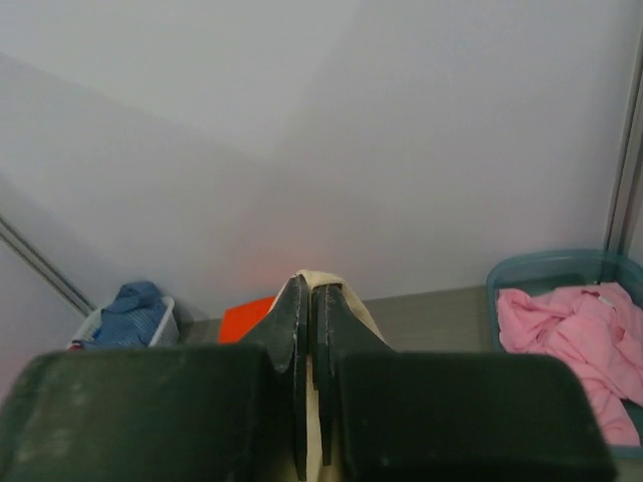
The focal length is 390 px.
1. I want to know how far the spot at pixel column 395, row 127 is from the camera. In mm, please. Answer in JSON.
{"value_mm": 616}
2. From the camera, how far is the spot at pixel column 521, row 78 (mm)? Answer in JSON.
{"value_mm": 547}
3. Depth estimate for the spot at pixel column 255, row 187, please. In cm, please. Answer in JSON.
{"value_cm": 72.3}
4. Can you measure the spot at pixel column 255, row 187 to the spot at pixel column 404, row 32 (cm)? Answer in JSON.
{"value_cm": 35.6}
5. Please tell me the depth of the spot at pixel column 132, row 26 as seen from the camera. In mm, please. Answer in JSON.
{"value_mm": 560}
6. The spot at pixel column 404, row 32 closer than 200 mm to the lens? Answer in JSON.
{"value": false}
